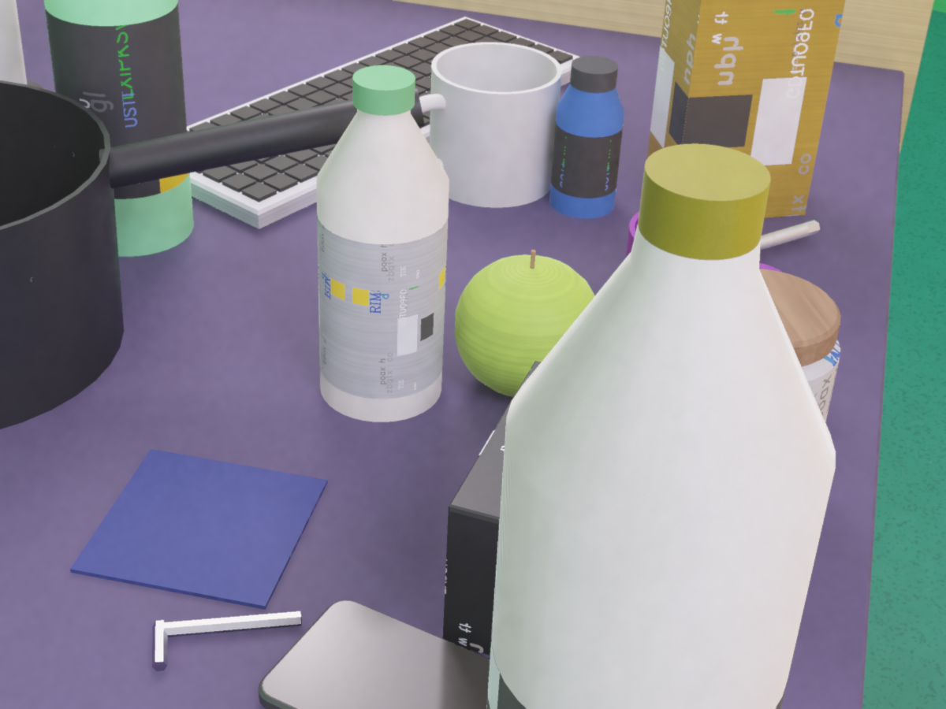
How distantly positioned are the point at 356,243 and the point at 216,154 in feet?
0.360

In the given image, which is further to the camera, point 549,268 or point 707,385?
point 549,268

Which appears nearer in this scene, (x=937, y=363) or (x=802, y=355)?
(x=802, y=355)

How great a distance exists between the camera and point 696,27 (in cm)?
90.9

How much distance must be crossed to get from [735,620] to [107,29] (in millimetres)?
590

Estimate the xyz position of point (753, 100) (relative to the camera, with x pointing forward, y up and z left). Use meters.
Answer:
(0.944, 0.162, -0.178)

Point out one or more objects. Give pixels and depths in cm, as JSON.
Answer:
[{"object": "hex key", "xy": [214, 627], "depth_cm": 64.9}]

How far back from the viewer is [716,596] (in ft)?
1.222

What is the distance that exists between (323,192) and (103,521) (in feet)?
0.627

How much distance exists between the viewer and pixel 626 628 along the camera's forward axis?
37.9 cm

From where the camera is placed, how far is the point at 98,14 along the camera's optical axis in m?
0.832

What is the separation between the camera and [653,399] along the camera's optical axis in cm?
35.9

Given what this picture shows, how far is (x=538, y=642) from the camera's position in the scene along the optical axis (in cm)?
40.1

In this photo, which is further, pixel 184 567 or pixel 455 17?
pixel 455 17

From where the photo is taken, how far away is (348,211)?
2.367 ft

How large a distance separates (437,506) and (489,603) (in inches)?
4.23

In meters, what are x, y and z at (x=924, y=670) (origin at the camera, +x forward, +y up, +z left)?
(1.767, -0.376, -0.538)

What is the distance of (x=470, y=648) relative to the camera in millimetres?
649
